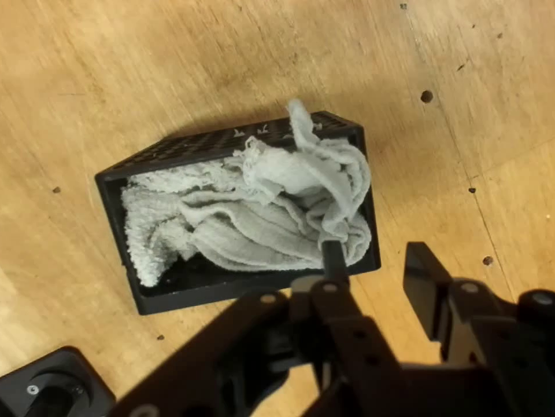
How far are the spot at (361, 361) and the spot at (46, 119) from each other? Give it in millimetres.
327 mm
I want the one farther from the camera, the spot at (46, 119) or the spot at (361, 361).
the spot at (46, 119)
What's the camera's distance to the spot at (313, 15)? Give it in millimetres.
316 mm
